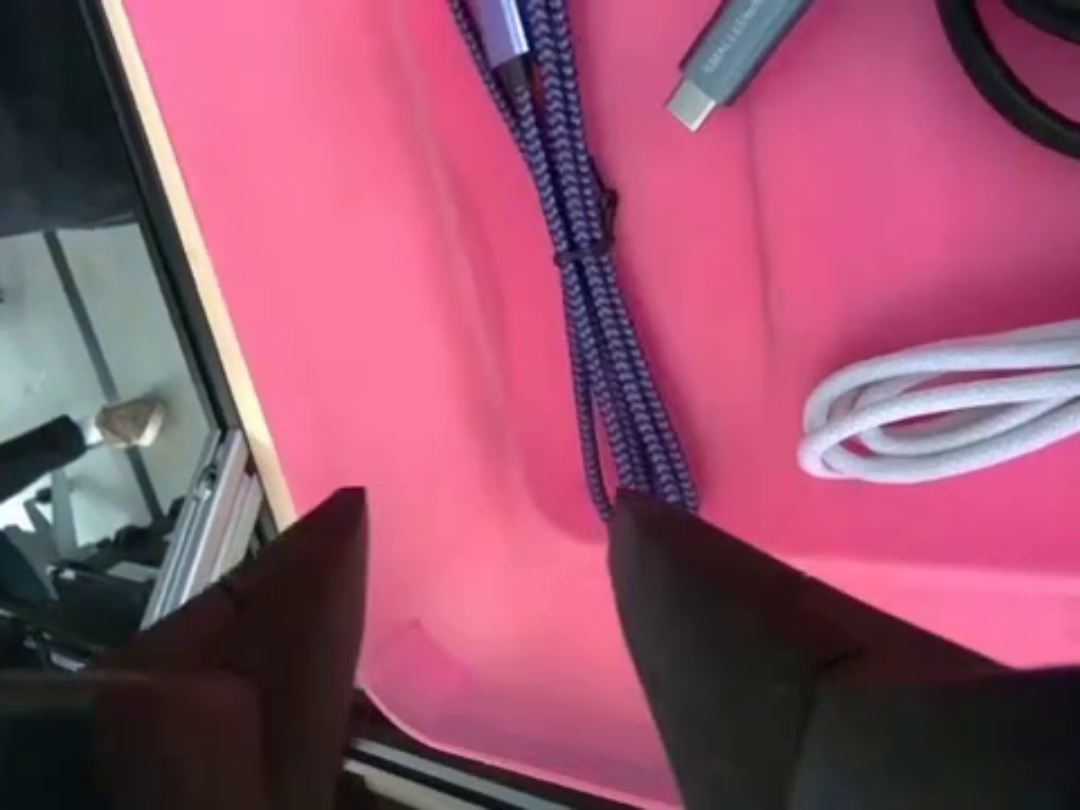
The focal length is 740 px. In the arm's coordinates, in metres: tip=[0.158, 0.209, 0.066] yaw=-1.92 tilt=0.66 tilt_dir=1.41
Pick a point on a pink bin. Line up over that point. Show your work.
Pink bin: pixel (858, 226)
Going straight down, the gripper lands at: (683, 365)
Offset right in the picture: about 0.027 m
Offset up in the picture: about 0.034 m
Picture right, in the arm's axes = (cos(yaw), sin(yaw)) = (cos(-1.92), sin(-1.92)) = (-0.342, -0.940)
Picture up, in the arm's axes = (-sin(yaw), cos(yaw)) = (0.940, -0.342)
Move = offset right * picture right + offset up * picture up = 0.027 * (-0.342, -0.940) + 0.034 * (0.940, -0.342) = (0.023, -0.037) m
Target = tip + move = (0.158, 0.209) + (0.023, -0.037) = (0.181, 0.172) m
Length of the move = sqrt(0.023^2 + (-0.037)^2) = 0.044 m
Lined up before the move (within 0.02 m)? 0.044 >= 0.02, so no
